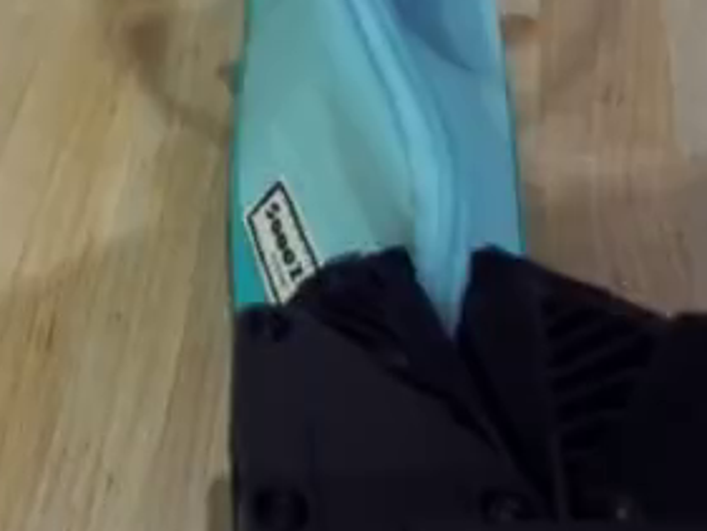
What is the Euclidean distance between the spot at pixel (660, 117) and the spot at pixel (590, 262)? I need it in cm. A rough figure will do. Somewhere around 7 cm.
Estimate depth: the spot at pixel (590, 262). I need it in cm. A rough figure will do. 30 cm, roughly.
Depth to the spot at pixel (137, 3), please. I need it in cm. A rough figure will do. I'd estimate 34 cm.
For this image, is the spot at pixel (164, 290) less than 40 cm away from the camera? yes
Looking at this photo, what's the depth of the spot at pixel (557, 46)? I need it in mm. Close to 347 mm.
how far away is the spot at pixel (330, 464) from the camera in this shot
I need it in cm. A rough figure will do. Depth: 12 cm.
